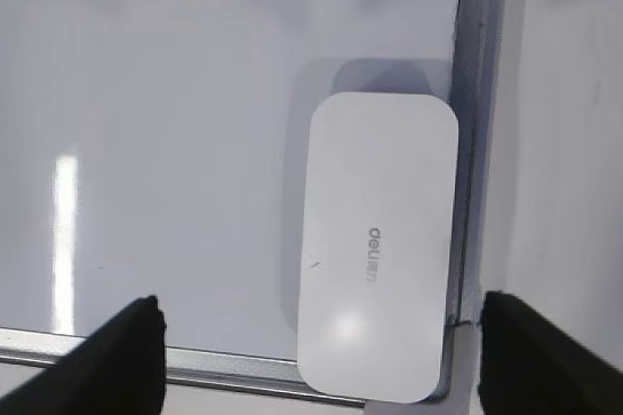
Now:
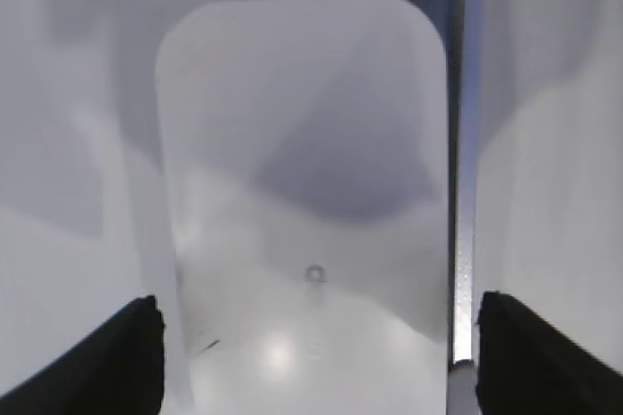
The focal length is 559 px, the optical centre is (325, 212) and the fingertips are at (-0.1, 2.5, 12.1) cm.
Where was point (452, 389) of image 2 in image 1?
[453, 335]
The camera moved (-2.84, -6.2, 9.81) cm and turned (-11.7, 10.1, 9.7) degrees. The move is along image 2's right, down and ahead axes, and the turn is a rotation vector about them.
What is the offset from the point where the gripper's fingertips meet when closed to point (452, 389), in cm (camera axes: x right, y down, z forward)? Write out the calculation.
Match in image 1: (453, 335)
Lens distortion: small
Corrected for the turn = (453, 335) rotated by (11.7, -10.1, -9.7) degrees = (359, 204)
Parallax in y = 204 - 389 = -185 px
Pixels from centre = 204 - 212 = -8 px
Depth = (focal length × move down - pixels from centre × move ahead) / parallax = (559 × (-6.2) - (-8) × 9.81) / (-185) = (-3465.8 - (-78.48)) / (-185) = -3387.32 / (-185) = 18.3 cm
Right of the camera = (x - centre x) × depth / focal length = (452 - 325) × 18.3 / 559 = 4.2 cm
Down from the camera = (y - centre y) × depth / focal length = (389 - 212) × 18.3 / 559 = 5.8 cm
From the fingertips = (right, down, depth) - fingertips = (4.2, 5.8, 18.3) - (-0.1, 2.5, 12.1) = (4.3, 3.3, 6.2) cm
Between the fingers? no
